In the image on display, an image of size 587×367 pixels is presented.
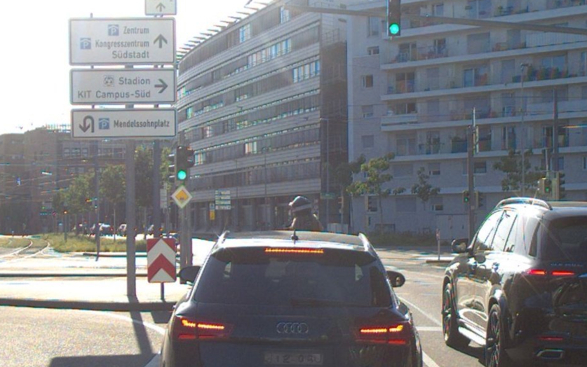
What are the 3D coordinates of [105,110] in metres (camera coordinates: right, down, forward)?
(-3.52, -1.30, 19.37)

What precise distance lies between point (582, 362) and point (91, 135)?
12.3m

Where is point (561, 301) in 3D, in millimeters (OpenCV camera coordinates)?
(2420, 1008, 9161)

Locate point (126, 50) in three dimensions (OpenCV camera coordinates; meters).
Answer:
(-3.13, -2.37, 19.40)

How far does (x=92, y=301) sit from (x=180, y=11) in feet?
18.4

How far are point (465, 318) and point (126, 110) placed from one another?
29.6 feet

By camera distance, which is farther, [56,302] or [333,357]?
[56,302]

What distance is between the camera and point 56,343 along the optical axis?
1308 centimetres

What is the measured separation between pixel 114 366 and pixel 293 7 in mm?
11921

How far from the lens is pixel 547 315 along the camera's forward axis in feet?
30.2

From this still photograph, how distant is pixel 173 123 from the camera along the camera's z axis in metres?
19.3

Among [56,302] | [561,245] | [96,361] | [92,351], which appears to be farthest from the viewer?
[56,302]

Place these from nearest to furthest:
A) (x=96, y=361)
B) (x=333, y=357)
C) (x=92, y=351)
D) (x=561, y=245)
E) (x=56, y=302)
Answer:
1. (x=333, y=357)
2. (x=561, y=245)
3. (x=96, y=361)
4. (x=92, y=351)
5. (x=56, y=302)

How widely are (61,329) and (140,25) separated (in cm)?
679

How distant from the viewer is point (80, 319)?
16.2 metres

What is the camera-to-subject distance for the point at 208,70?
1948cm

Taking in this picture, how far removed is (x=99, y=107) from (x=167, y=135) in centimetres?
156

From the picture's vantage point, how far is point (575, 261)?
30.2 feet

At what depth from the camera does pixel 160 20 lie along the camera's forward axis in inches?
765

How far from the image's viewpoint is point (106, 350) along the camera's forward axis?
39.8ft

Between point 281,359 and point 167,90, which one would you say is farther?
point 167,90

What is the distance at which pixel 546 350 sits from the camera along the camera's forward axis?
921cm

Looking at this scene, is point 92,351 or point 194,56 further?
point 194,56
